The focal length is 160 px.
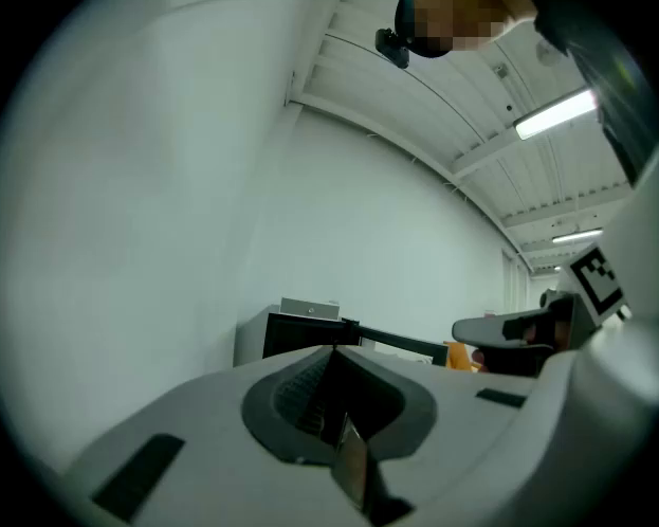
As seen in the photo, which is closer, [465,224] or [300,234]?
[300,234]

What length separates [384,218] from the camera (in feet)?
4.062

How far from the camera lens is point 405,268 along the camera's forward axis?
1.254 m

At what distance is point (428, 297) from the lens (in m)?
1.313

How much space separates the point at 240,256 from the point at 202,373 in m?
0.703

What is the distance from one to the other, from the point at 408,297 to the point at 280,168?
1.408 m

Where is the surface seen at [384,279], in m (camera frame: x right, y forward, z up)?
(0.420, 1.177, -0.125)

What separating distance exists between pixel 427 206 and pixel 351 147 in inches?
37.33

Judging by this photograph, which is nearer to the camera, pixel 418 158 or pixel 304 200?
pixel 304 200

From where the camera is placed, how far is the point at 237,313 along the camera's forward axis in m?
0.797

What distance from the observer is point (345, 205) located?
3.730ft

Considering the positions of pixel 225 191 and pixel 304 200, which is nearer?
pixel 225 191

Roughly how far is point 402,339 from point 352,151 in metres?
1.442

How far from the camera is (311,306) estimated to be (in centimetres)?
62.3

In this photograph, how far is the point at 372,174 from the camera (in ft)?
4.133

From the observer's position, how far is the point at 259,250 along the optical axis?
3.004 ft

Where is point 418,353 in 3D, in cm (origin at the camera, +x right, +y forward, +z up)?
(28.1, 42.8, -28.7)
